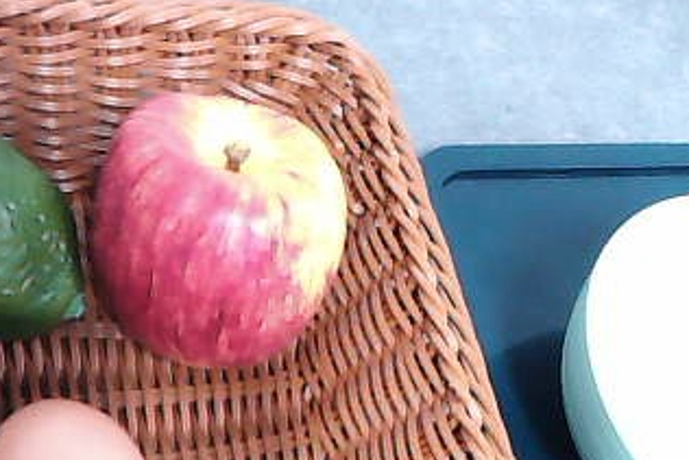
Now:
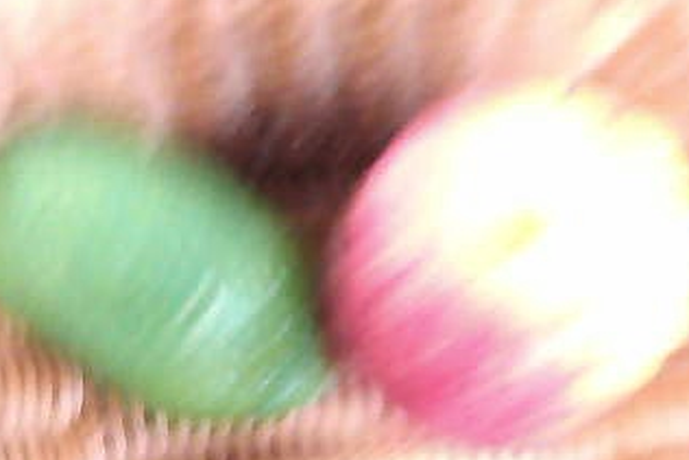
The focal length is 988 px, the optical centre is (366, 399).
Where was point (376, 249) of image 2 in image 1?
[126, 152]
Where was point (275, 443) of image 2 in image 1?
[30, 372]
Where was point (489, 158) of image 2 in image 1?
[209, 105]
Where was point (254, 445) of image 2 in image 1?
[10, 373]
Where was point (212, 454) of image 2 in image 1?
out of view
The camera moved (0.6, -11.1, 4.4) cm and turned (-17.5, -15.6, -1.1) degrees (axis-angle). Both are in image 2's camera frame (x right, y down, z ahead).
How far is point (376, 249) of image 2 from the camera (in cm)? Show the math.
In image 1: (126, 152)
Lens distortion: small
Corrected for the turn = (126, 152) rotated by (17.5, 15.6, 1.1) degrees = (397, -198)
Parallax in y = -198 - 249 = -447 px
Pixels from centre = -198 - 399 = -597 px
Depth = (focal length * move down - pixels from centre * move ahead) / parallax = (988 * (-11.1) - (-597) * 4.4) / (-447) = (-10966.8 - (-2626.8)) / (-447) = -8340 / (-447) = 18.7 cm
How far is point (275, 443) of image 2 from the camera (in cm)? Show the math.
In image 1: (30, 372)
Lens distortion: small
Corrected for the turn = (30, 372) rotated by (17.5, 15.6, 1.1) degrees = (306, 62)
Parallax in y = 62 - 443 = -381 px
Pixels from centre = 62 - 399 = -337 px
Depth = (focal length * move down - pixels from centre * move ahead) / parallax = (988 * (-11.1) - (-337) * 4.4) / (-381) = (-10966.8 - (-1482.8)) / (-381) = -9484 / (-381) = 24.9 cm
